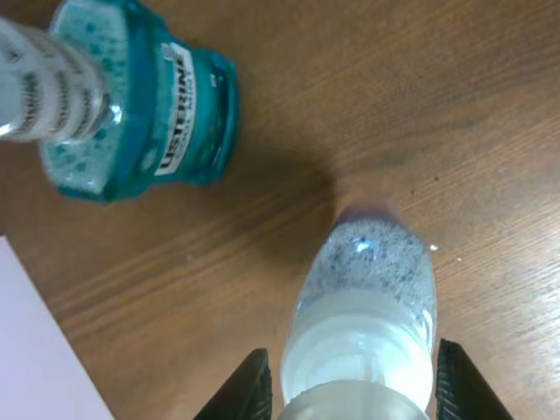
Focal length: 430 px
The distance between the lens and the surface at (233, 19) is 27.6 centimetres.
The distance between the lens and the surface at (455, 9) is 25.1 centimetres.
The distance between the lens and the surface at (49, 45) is 12.4 centimetres.
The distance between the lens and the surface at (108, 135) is 15.6 centimetres.
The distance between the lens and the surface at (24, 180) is 31.8 centimetres.
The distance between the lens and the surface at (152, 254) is 30.9 centimetres.
